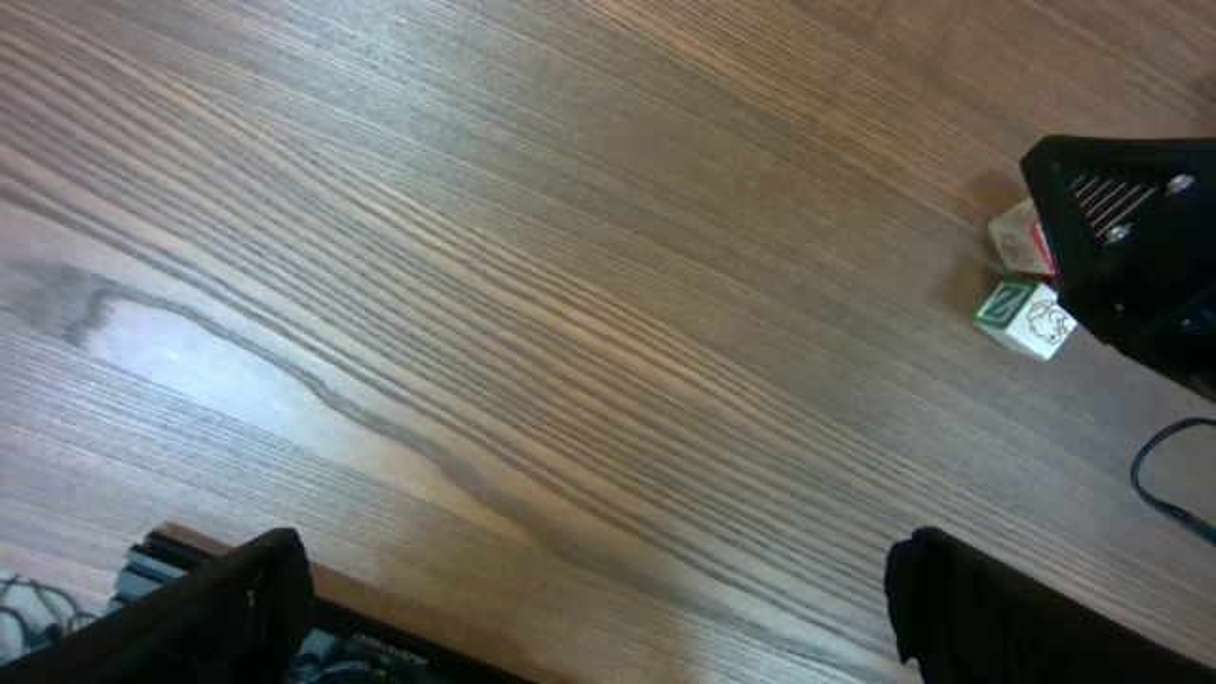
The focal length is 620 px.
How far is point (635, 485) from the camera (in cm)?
35.0
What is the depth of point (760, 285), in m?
0.33
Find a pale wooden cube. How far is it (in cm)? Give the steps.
Position in the image: (1023, 320)
Endpoints: (1006, 345), (1050, 287)
Size in pixels = √((1050 - 1006)² + (345 - 287)²) = 73 px
Physical size ≈ 3.5 cm
Depth = focal length × physical size / size in pixels = 620 × 3.5 / 73 = 29.7 cm
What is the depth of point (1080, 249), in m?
0.21
